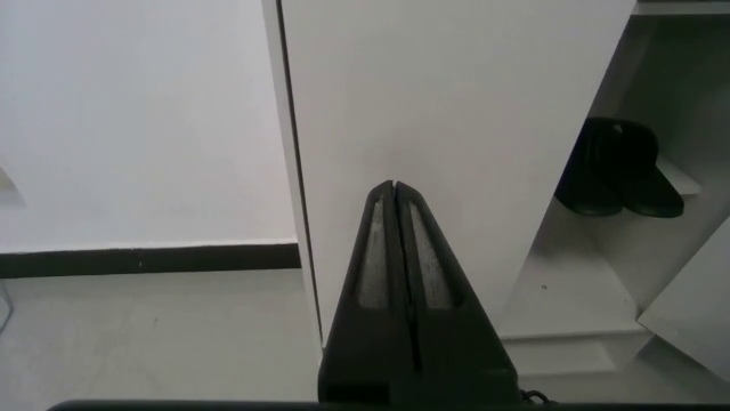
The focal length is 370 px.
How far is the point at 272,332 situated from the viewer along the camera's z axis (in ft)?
2.418

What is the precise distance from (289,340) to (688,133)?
0.718 m

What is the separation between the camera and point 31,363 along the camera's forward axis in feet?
2.261

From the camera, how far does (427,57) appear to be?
0.901 ft

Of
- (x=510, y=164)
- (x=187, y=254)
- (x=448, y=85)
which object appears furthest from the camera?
(x=187, y=254)

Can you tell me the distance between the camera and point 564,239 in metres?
0.720

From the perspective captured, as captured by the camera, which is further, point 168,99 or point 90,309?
point 90,309

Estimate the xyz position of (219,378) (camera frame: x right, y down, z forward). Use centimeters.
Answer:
(-25.6, 30.1, 66.7)

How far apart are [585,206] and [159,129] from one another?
2.108 feet

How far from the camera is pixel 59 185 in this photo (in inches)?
27.24

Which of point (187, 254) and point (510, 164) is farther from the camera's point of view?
point (187, 254)

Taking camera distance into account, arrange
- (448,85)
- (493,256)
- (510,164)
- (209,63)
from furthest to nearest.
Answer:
(209,63), (493,256), (510,164), (448,85)

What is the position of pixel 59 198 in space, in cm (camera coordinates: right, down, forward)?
(-57.5, -2.1, 70.9)

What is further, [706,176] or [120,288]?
[120,288]

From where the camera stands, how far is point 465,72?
11.20 inches

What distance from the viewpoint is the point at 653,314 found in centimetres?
55.2

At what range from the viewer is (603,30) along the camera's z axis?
27.3 cm

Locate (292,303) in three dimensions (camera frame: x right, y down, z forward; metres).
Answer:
(-0.148, 0.196, 0.788)

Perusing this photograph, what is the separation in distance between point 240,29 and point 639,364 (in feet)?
2.923

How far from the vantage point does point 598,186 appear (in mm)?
458

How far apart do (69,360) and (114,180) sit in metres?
0.343

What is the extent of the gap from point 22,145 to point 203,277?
39.7cm

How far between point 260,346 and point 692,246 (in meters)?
0.703
